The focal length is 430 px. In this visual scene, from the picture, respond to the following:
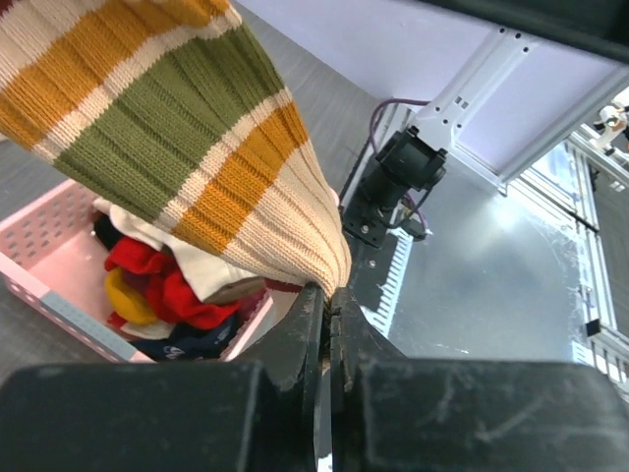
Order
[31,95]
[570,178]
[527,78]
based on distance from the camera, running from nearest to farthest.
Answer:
1. [31,95]
2. [527,78]
3. [570,178]

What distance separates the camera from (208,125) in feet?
0.430

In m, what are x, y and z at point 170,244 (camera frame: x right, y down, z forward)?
(-0.130, 0.008, 0.390)

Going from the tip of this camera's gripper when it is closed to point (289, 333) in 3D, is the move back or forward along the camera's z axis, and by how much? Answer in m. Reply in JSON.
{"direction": "back", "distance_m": 0.054}

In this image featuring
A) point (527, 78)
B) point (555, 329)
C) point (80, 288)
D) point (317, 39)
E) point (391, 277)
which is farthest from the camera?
point (317, 39)

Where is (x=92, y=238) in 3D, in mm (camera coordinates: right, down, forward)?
(-226, 3, 441)

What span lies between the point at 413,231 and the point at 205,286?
1.254ft

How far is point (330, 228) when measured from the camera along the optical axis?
14.4cm

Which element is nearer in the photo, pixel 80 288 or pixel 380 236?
pixel 80 288

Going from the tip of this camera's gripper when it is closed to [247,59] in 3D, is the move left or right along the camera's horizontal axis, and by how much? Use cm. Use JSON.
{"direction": "left", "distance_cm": 2.4}

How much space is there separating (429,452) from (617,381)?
34.67 inches

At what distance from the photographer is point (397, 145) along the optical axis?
0.559 metres

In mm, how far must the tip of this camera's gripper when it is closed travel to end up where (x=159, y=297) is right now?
290

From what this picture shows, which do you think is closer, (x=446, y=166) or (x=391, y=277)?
(x=391, y=277)

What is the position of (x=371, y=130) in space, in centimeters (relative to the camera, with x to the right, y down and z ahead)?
(10.6, -19.4, 77.9)

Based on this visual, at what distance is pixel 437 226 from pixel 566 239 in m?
0.377

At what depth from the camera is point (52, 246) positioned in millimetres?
410

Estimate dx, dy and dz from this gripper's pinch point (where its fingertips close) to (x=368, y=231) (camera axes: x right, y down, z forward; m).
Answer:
(0.075, -0.025, 0.466)

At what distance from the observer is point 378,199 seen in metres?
0.640

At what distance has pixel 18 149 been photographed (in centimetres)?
46.3

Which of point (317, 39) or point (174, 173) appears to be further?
point (317, 39)

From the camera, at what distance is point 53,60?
0.387 ft

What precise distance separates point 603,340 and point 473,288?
29.0cm

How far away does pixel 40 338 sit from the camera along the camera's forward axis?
37.7cm

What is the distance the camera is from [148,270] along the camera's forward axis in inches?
15.53

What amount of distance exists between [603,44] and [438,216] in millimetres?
646

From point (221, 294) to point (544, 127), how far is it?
737mm
